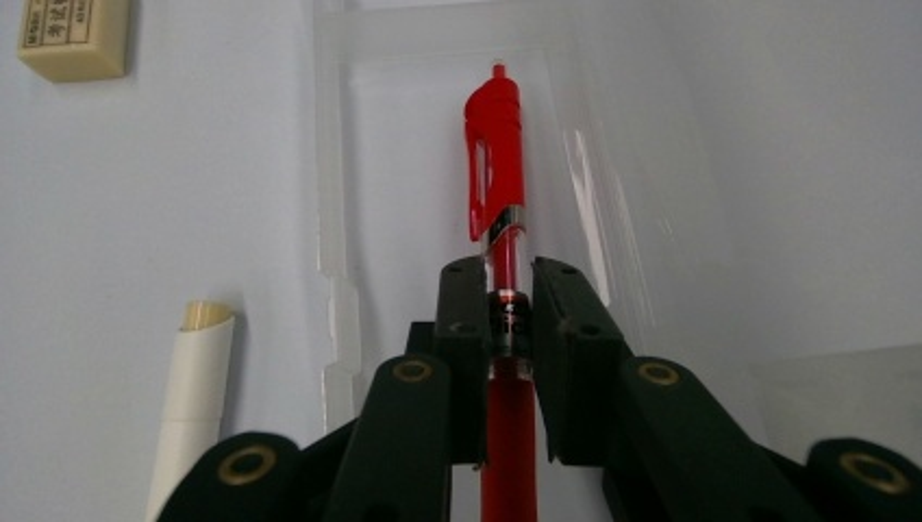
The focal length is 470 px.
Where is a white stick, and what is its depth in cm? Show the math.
Location: (194, 401)
Endpoints: (165, 408), (220, 418)
Size in the image = √((220 − 165)² + (418 − 408)²) = 56 px
True size ≈ 1.2 cm
Depth = focal length × true size / size in the image = 470 × 1.2 / 56 = 10.1 cm
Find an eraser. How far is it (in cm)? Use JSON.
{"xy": [72, 38], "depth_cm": 13.5}
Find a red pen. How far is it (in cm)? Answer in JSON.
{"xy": [496, 164], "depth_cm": 10.5}
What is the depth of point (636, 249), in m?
0.134
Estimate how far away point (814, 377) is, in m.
0.125
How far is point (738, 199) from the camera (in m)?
0.139
